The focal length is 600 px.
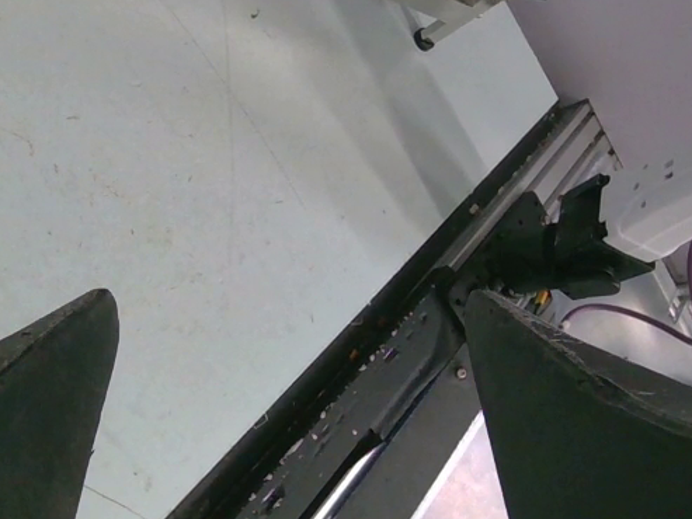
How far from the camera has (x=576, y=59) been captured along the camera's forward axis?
2.583 ft

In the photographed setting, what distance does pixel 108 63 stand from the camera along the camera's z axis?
1.315ft

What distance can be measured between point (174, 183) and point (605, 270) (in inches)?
13.93

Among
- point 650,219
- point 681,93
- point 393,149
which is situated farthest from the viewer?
point 681,93

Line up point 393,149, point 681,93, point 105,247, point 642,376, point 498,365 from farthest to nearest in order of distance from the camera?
point 681,93, point 393,149, point 105,247, point 498,365, point 642,376

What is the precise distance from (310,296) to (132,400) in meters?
0.161

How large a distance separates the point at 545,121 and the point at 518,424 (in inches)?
27.64

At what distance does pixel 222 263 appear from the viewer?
43.4 cm

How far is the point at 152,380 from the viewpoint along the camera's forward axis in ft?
1.272

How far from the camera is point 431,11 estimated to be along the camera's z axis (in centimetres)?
56.6

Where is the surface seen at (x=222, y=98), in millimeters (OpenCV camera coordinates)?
(-96, -125, 456)

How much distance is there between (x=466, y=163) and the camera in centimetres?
63.4

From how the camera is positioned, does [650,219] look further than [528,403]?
Yes

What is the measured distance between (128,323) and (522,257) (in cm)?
36.9

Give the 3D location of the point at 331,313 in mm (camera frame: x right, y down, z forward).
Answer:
(-12, 43, 492)

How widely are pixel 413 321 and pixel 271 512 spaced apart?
201 mm

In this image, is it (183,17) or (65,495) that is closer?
(65,495)

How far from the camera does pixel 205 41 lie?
1.491ft

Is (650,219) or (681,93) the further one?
(681,93)

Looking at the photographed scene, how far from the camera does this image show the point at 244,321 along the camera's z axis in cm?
43.8

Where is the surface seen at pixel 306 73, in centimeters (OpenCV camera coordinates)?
(-3.5, -16.1, 51.5)

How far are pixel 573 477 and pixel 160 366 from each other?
0.337m

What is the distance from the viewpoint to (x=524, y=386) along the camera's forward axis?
115mm
